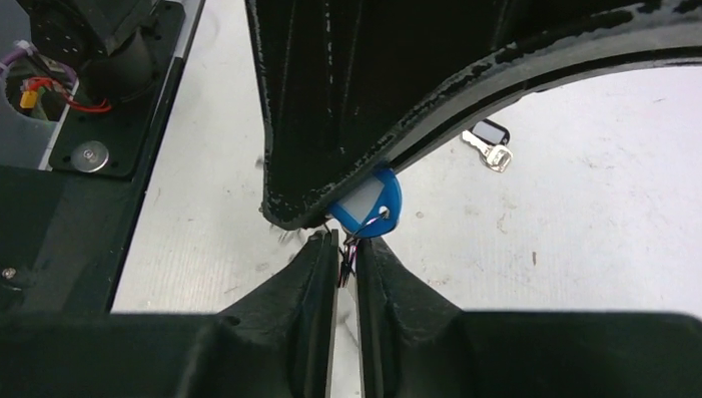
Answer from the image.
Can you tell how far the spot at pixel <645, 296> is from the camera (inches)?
15.3
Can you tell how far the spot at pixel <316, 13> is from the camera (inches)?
4.0
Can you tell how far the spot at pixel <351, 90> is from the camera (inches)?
4.1
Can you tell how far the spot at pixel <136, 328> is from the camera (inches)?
1.3
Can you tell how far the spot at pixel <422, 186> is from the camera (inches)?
15.9
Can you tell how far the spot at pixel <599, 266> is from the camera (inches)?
15.5
